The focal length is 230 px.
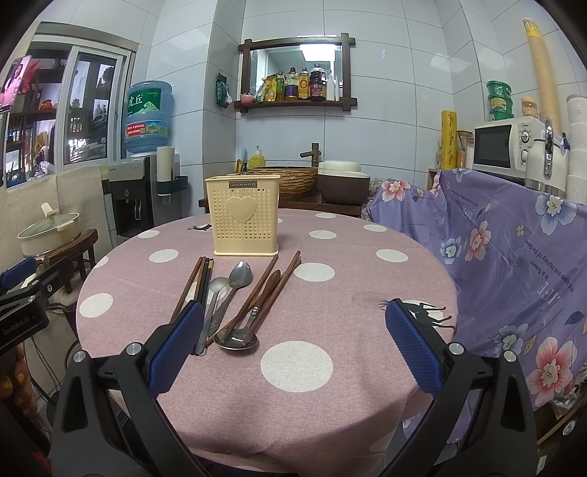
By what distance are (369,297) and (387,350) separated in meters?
0.109

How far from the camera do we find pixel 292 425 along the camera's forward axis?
0.441 feet

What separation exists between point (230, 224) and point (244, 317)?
8.31 inches

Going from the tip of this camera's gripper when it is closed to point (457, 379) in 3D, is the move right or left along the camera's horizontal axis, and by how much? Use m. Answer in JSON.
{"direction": "right", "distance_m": 0.050}

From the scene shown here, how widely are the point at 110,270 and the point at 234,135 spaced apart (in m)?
1.283

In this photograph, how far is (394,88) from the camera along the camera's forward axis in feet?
3.626

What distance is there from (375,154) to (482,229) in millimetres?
850

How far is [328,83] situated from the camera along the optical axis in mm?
1110

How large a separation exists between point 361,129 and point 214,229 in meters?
1.193

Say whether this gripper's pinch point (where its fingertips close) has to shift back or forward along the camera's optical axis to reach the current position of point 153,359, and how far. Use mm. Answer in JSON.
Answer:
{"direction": "back", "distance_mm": 70}

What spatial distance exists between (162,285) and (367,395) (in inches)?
13.26

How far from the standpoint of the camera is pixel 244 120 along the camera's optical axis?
1.350m

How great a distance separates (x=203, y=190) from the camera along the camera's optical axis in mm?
1128

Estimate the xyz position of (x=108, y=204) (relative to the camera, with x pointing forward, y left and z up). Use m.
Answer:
(0.920, 1.023, 0.176)

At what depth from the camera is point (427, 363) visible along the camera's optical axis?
0.063m

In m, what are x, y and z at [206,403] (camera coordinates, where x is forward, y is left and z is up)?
(0.146, 0.077, -0.146)

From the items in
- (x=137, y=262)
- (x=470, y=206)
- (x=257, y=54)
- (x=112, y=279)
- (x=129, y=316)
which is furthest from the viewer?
(x=257, y=54)

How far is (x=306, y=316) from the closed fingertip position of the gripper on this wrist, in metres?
0.162

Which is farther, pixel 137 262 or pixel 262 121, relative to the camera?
pixel 262 121

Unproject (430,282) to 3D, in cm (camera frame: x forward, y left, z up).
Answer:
(34.3, -24.3, -8.1)

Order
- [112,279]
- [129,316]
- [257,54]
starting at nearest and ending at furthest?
[129,316], [112,279], [257,54]

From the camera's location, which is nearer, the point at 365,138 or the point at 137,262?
the point at 137,262

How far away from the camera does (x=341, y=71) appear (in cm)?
111.7

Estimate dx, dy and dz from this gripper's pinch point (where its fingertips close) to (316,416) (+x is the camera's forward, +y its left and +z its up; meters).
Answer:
(0.013, -0.017, -0.112)

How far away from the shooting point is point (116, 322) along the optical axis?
222 millimetres

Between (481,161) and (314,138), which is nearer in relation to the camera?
(481,161)

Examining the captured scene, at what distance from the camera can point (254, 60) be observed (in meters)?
1.197
